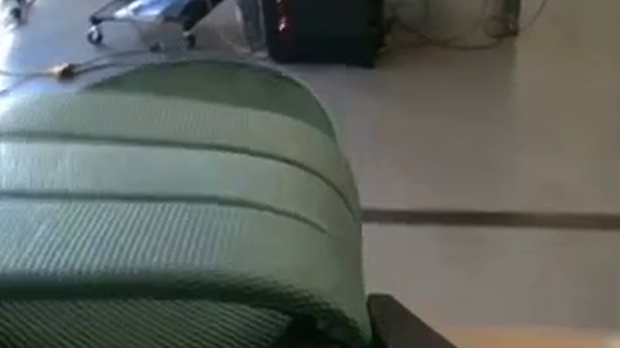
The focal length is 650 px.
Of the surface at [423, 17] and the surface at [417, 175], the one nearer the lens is the surface at [417, 175].
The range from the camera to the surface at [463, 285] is 5.4 feet.
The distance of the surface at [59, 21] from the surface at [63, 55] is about 1.5 feet.
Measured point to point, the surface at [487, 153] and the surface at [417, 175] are 0.8 feet apart.
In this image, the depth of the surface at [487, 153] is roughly 6.9 feet.
